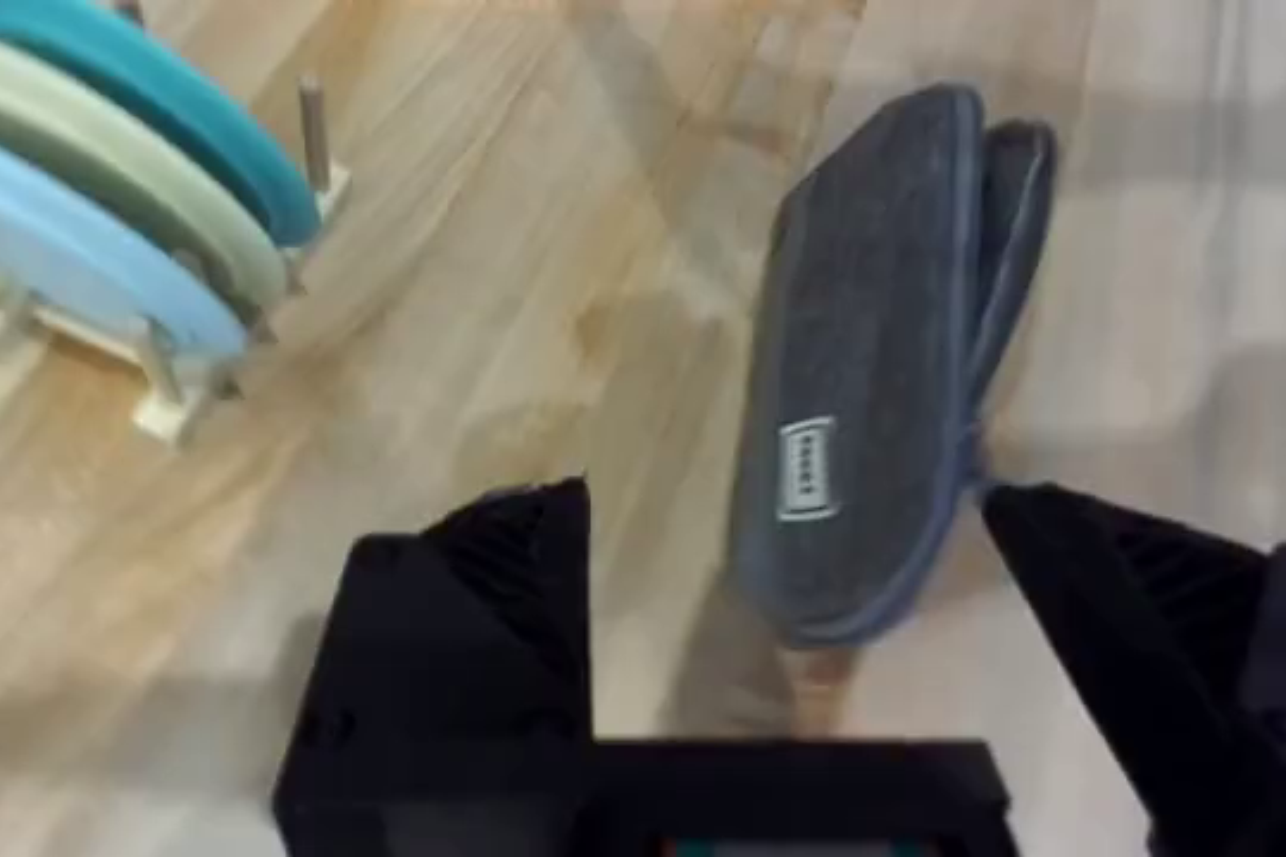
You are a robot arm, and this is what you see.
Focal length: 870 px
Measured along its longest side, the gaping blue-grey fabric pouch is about 9.1in.
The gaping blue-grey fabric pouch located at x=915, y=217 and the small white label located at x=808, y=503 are 4.6in apart.
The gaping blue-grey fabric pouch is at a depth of 12.9in.
